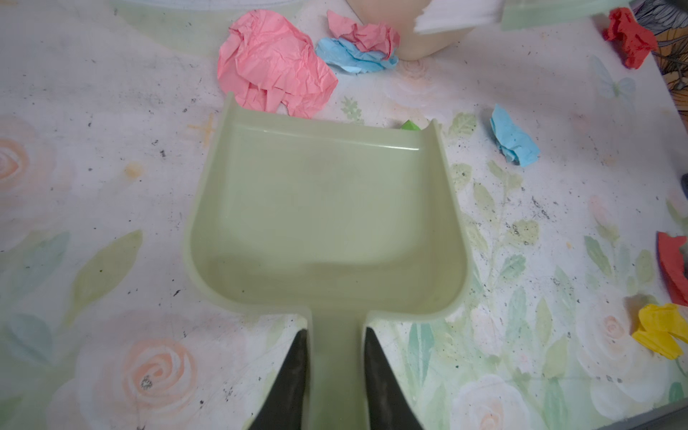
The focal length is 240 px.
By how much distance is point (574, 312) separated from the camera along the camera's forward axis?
268mm

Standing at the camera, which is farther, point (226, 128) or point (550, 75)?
point (550, 75)

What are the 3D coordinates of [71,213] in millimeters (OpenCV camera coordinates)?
(-187, 5, 172)

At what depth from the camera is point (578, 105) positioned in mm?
369

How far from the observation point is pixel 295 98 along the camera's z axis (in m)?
0.237

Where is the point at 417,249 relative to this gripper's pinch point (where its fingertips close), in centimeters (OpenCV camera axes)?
(4.4, -3.0, 3.2)

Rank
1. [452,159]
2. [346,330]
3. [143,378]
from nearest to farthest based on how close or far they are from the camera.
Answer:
[346,330] → [143,378] → [452,159]

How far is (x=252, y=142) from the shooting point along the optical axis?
13.7 cm

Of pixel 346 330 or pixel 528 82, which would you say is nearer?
pixel 346 330

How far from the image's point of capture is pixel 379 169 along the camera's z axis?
14.4cm

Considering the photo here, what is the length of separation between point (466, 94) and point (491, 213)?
0.147m

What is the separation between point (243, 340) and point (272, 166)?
12.7 centimetres

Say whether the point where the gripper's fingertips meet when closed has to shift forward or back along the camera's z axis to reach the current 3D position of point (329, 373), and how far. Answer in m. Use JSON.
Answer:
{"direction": "back", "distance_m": 0.017}

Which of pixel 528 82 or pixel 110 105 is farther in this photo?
pixel 528 82

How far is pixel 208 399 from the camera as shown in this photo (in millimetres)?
166

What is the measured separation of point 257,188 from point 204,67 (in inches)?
6.78

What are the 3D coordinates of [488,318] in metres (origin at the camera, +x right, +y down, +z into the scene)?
(0.150, 0.103, 0.238)

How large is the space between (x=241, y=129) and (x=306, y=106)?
0.116 m

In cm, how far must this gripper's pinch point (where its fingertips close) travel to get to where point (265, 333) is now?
11.2

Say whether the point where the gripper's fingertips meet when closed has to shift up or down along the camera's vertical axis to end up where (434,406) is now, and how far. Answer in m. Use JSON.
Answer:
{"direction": "down", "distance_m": 0.107}

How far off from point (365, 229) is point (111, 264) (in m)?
0.181

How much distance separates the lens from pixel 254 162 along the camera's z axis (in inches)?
5.22

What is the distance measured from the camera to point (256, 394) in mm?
173

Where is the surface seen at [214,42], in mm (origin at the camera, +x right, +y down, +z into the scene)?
(-119, -151, 237)

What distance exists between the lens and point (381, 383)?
6.8 centimetres

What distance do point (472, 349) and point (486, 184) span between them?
167 millimetres

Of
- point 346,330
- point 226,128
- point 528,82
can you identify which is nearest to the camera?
point 346,330
